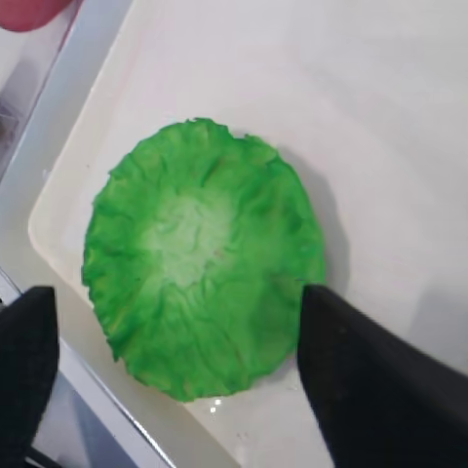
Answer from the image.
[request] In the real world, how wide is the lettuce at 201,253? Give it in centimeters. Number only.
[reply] 10.6
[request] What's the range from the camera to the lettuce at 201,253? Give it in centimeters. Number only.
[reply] 19.8
